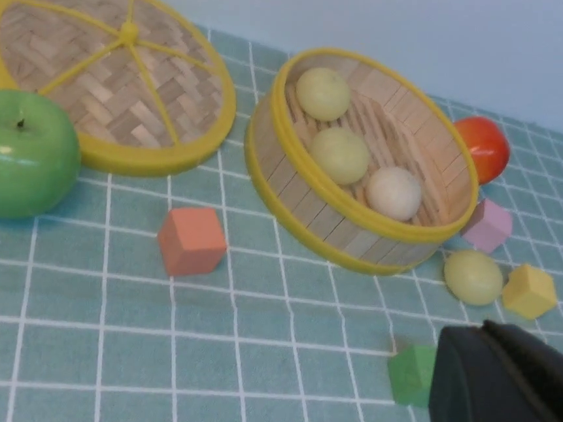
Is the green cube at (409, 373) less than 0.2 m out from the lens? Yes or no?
No.
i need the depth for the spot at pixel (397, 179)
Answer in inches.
21
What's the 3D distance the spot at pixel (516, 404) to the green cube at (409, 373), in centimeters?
39
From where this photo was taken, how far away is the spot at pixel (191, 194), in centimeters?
49
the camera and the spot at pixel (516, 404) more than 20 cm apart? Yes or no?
No.
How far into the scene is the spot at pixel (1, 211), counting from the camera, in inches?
15
